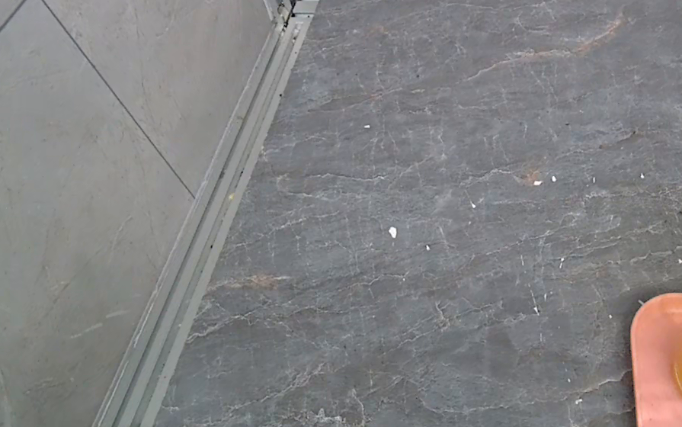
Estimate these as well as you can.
How far away does the point at column 654, row 54 sit from the point where this was shot? Report lengths in centimetres.
46.1 cm, roughly.
Tell me how far into the scene the point at column 539, row 56 sits, measured from the camera. Report lengths in centimetres.
The depth is 49.8 cm.
What's the straight distance from the point at column 155, row 158 over to the point at column 539, row 56? Report lengths in centimetres.
Estimated: 37.9 cm.
Which is the more distant of the point at column 155, row 158 and the point at column 600, row 210?
The point at column 155, row 158 sits farther back.
distance camera the point at column 600, row 130
Report lengths in centimetres.
Maybe 43.0 cm.
How distant is the point at column 179, row 352 from the point at column 654, row 54? Report lengths in centimetres.
Around 49.3 cm.
